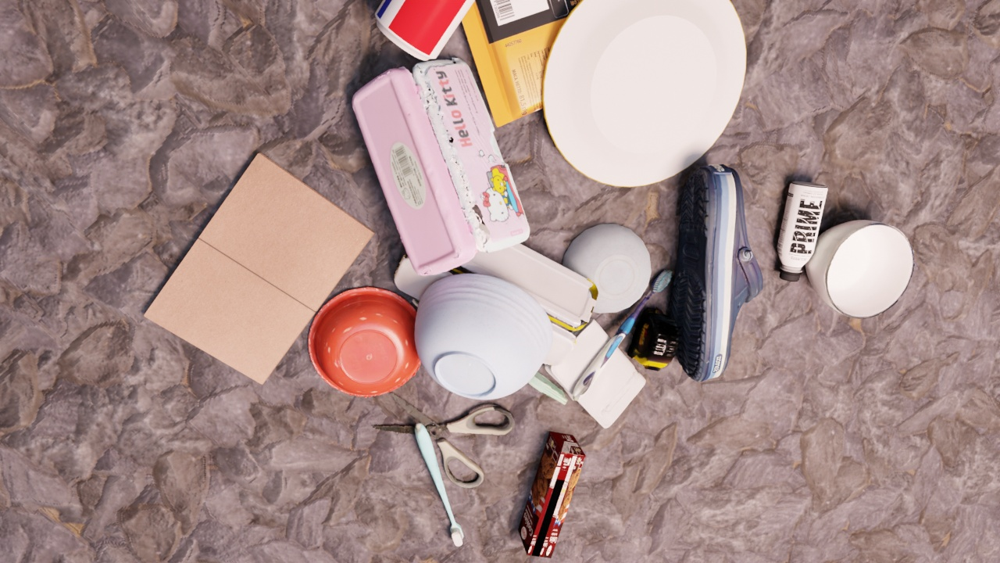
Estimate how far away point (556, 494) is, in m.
0.859
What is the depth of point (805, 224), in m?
0.824
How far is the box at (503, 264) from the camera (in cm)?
78.4
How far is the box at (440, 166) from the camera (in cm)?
72.5
